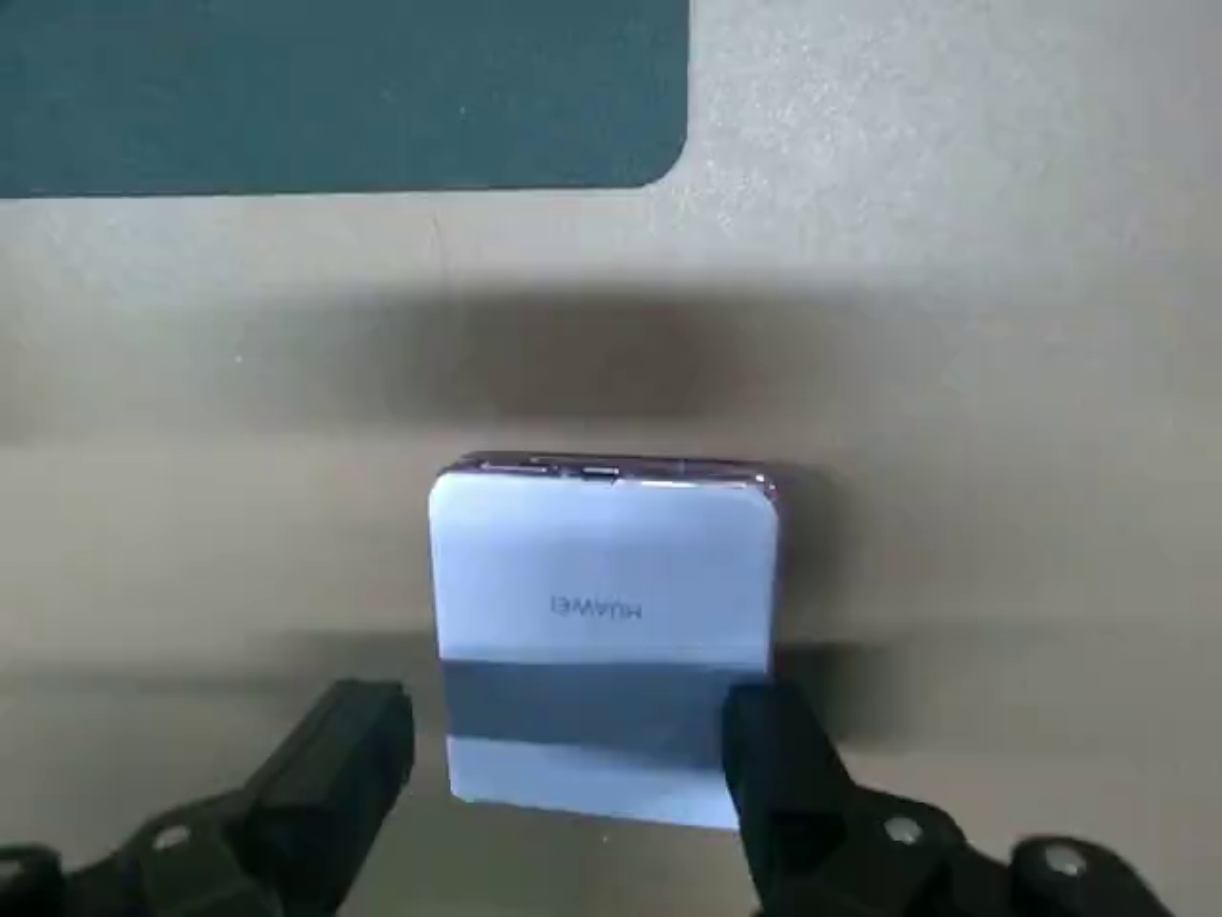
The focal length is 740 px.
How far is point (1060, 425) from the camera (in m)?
0.151
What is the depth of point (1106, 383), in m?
0.148
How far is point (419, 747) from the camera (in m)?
0.192
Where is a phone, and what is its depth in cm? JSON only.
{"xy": [604, 583], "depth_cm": 14.6}
